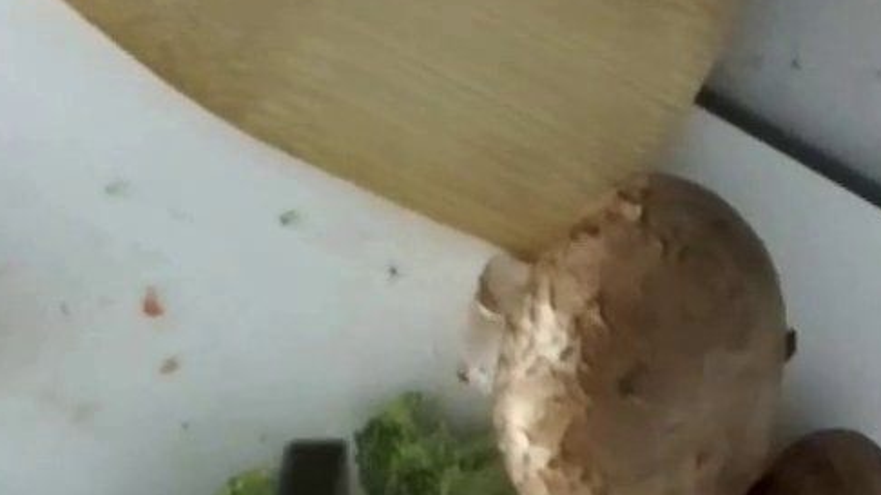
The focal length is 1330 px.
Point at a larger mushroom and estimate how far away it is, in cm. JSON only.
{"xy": [648, 314], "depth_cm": 18.7}
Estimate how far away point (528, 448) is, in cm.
19.3
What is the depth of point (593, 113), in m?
0.210
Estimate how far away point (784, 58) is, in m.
0.225
